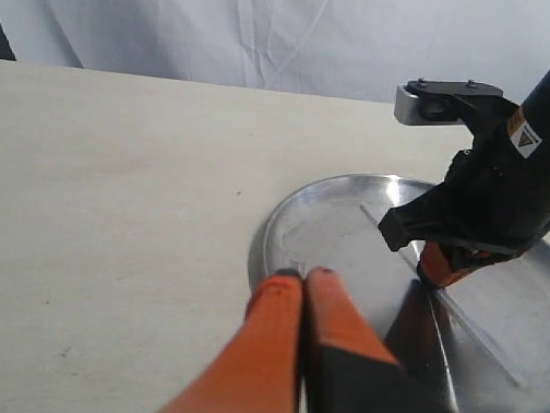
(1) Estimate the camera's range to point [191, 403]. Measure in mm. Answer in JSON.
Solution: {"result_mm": 70}
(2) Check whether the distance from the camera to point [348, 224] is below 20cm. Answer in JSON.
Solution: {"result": false}
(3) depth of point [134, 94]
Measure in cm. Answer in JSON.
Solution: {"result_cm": 61.7}
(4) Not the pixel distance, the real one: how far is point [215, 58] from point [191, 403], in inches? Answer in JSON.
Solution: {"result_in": 31.1}
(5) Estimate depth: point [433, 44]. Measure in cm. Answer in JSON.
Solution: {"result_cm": 81.8}
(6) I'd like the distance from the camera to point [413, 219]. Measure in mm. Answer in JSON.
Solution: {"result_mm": 334}
